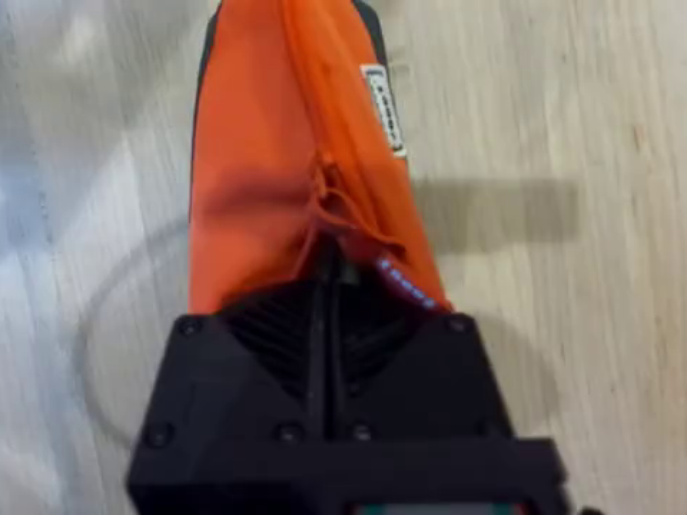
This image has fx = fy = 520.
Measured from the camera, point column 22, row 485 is twenty-seven centimetres away.
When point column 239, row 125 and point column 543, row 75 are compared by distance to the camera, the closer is point column 239, row 125.
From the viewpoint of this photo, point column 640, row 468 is twenty-seven centimetres away.
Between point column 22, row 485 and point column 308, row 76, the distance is twenty-five centimetres.
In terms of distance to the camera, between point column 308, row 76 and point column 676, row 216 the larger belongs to point column 676, row 216.
